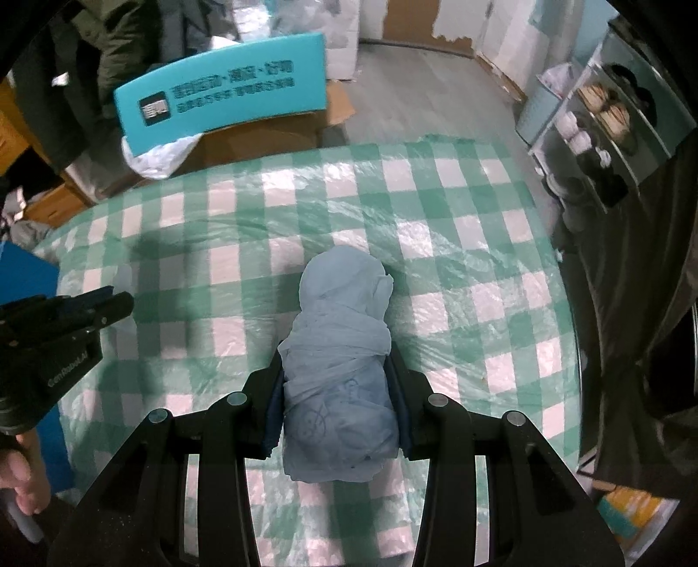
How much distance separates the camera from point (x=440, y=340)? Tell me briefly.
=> In this image, the depth of point (x=440, y=340) is roughly 224 mm.
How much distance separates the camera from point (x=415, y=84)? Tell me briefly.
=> In this image, the depth of point (x=415, y=84) is roughly 894 mm.
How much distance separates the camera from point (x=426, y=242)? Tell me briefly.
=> In this image, the depth of point (x=426, y=242) is roughly 246 mm.
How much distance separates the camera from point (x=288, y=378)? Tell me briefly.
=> In this image, the depth of point (x=288, y=378) is roughly 93 mm.
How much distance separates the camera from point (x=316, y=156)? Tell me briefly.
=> In this image, the depth of point (x=316, y=156) is roughly 252 mm.
